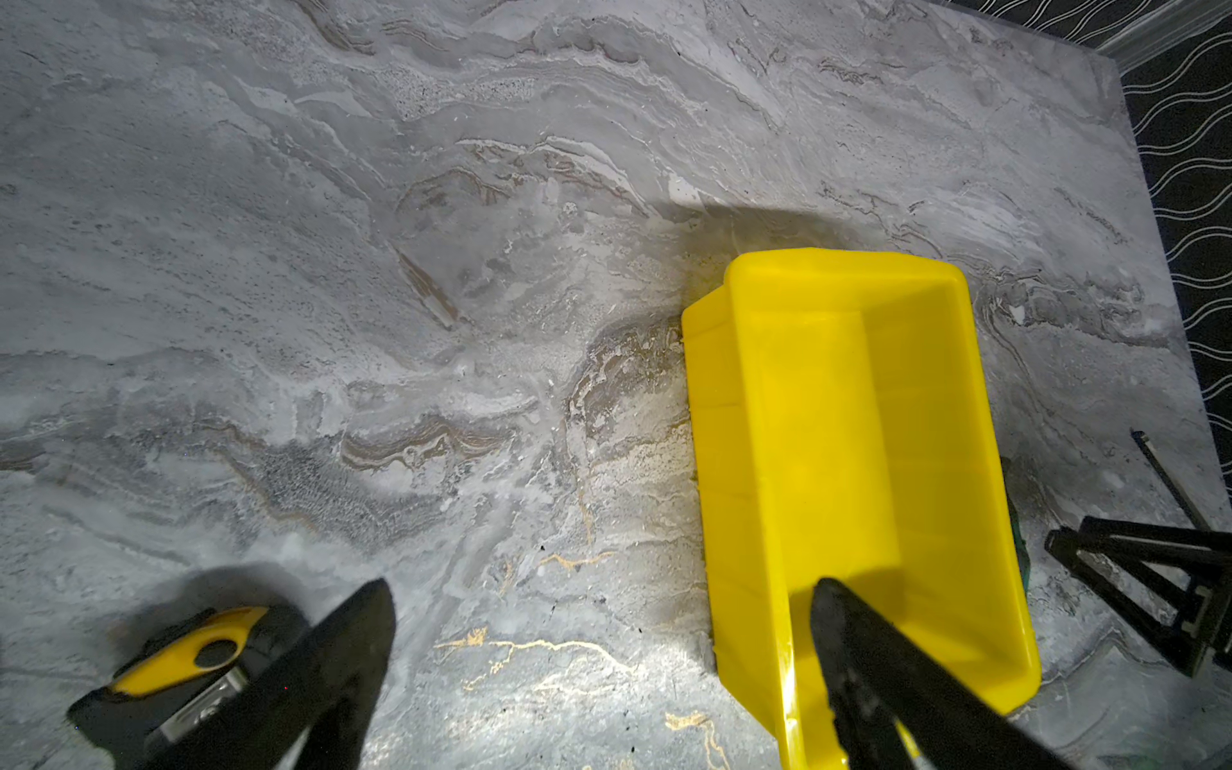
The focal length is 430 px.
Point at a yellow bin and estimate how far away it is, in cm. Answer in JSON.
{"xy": [844, 442], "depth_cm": 31.8}
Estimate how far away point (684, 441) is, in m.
0.282
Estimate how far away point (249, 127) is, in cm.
22.9
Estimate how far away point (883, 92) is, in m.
0.395
